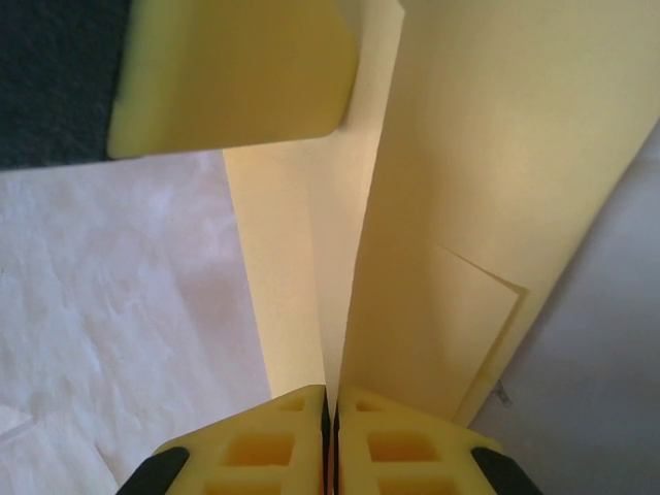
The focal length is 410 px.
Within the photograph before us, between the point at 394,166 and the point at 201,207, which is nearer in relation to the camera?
the point at 394,166

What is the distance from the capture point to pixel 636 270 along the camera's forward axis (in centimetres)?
6.8

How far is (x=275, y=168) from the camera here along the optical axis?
107 millimetres

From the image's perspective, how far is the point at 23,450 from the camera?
0.182 m

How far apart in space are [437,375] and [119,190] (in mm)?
128

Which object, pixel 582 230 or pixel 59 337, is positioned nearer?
pixel 582 230

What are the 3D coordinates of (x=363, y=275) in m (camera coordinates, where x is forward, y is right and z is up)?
(0.091, 0.007, -0.005)

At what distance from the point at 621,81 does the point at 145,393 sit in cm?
15.1

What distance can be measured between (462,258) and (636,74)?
40mm

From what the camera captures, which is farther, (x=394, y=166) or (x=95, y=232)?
(x=95, y=232)

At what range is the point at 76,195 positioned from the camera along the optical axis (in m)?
0.163

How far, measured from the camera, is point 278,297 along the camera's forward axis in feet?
0.349

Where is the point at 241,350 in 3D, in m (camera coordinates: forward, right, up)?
(0.114, -0.025, -0.028)

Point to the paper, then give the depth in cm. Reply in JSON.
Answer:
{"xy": [464, 207], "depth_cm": 7.8}

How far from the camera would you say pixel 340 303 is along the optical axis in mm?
95

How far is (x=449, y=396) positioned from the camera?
0.267ft

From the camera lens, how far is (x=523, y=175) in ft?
0.238

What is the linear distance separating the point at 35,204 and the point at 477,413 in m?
0.199
